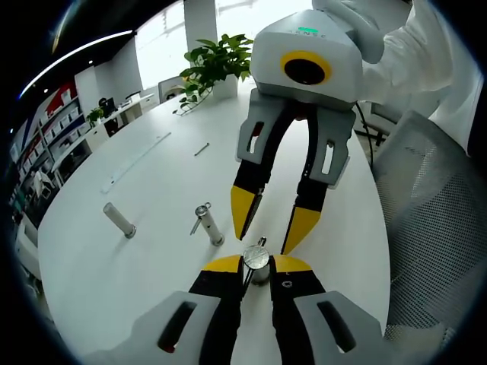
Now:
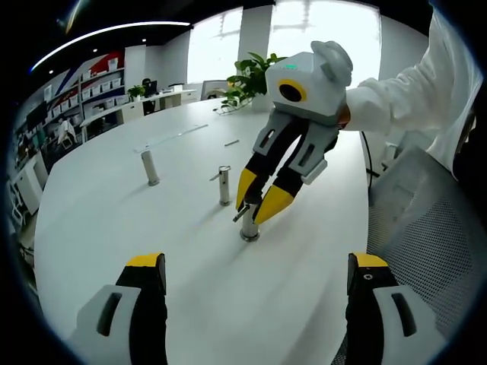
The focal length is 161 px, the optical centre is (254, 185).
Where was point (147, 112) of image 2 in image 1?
[112, 132]
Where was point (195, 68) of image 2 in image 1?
[147, 72]
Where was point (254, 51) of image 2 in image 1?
[203, 37]
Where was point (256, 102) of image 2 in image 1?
[217, 90]
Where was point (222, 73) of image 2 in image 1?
[174, 70]
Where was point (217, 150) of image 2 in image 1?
[187, 163]
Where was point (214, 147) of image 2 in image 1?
[184, 161]
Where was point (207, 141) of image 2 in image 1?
[174, 154]
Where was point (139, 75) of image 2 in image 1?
[94, 98]
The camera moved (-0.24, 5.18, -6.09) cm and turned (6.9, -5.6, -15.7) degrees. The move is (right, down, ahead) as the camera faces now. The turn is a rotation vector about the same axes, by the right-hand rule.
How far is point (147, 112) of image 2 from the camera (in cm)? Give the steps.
In image 1: (112, 132)
Lens distortion: too large to triangulate
Depth ~ 276.7 cm
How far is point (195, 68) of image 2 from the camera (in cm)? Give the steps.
In image 1: (147, 72)
Lens distortion: too large to triangulate
Depth ~ 300.9 cm
